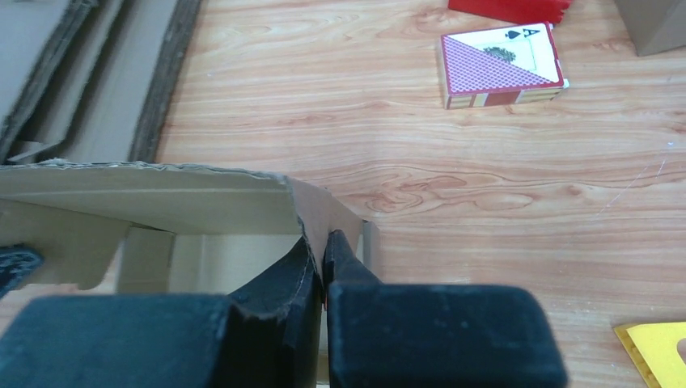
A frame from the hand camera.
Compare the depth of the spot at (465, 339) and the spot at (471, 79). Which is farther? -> spot at (471, 79)
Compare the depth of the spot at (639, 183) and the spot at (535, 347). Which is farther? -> spot at (639, 183)
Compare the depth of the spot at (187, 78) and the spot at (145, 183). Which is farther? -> spot at (187, 78)
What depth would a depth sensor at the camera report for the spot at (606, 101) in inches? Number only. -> 11
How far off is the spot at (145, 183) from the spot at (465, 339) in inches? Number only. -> 6
